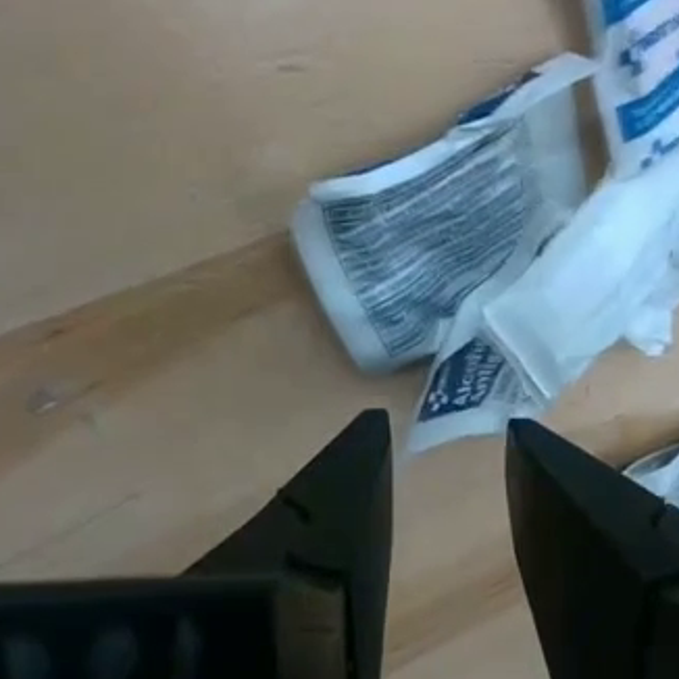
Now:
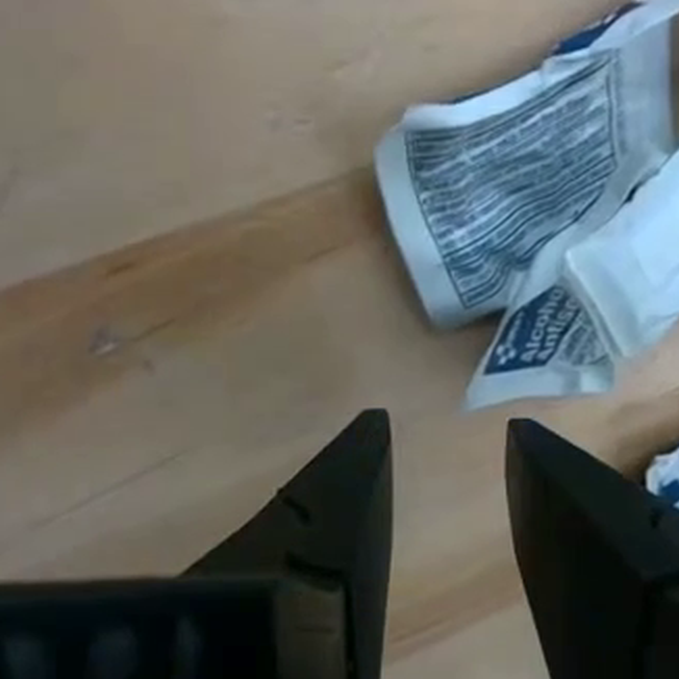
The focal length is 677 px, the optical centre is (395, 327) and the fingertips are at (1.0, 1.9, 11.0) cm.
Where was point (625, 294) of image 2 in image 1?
[541, 340]
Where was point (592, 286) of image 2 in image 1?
[507, 335]
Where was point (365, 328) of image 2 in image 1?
[298, 378]
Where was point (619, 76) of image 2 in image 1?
[526, 138]
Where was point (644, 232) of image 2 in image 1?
[556, 282]
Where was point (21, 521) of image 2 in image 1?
out of view
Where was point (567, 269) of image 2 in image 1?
[484, 321]
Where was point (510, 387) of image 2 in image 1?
[445, 430]
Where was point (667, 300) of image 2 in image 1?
[586, 342]
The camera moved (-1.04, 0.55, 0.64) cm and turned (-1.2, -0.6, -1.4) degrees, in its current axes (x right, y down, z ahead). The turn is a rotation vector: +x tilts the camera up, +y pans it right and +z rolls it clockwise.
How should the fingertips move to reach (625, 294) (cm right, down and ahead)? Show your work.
Match in image 1: (541, 340)
Lens distortion: small
With the camera's turn undone = (541, 340) rotated by (1.2, 0.6, 1.4) degrees = (548, 329)
Disparity in x = 548 − 625 = -77 px
Pixels from centre = 548 − 395 = 153 px
Depth = (focal length × move right − pixels from centre × move ahead) ÷ disparity = (677 × (-1.04) − 153 × 0.64) ÷ (-77) = (-704.08 − 97.92) ÷ (-77) = -802 ÷ (-77) = 10.4 cm
Right of the camera = (x − centre x) × depth ÷ focal length = (625 − 395) × 10.4 ÷ 677 = 3.5 cm
Down from the camera = (y − centre y) × depth ÷ focal length = (294 − 327) × 10.4 ÷ 677 = -0.5 cm
Offset = (right, down, depth) − fingertips = (3.5, -0.5, 10.4) − (1.0, 1.9, 11.0) = (2.5, -2.4, -0.6) cm
Between the fingers? no
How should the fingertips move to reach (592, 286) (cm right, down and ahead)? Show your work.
Match in image 1: (507, 335)
Lens distortion: small
With the camera's turn undone = (507, 335) rotated by (1.2, 0.6, 1.4) degrees = (514, 324)
Disparity in x = 514 − 592 = -78 px
Pixels from centre = 514 − 395 = 119 px
Depth = (focal length × move right − pixels from centre × move ahead) ÷ disparity = (677 × (-1.04) − 119 × 0.64) ÷ (-78) = (-704.08 − 76.16) ÷ (-78) = -780.24 ÷ (-78) = 10.0 cm
Right of the camera = (x − centre x) × depth ÷ focal length = (592 − 395) × 10.0 ÷ 677 = 2.9 cm
Down from the camera = (y − centre y) × depth ÷ focal length = (286 − 327) × 10.0 ÷ 677 = -0.6 cm
Offset = (right, down, depth) − fingertips = (2.9, -0.6, 10.0) − (1.0, 1.9, 11.0) = (1.9, -2.5, -1.0) cm
Between the fingers? no
